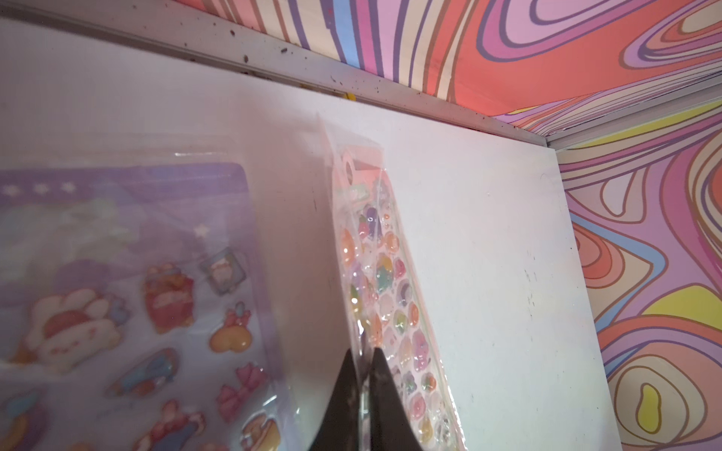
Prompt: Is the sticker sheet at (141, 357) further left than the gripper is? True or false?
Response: true

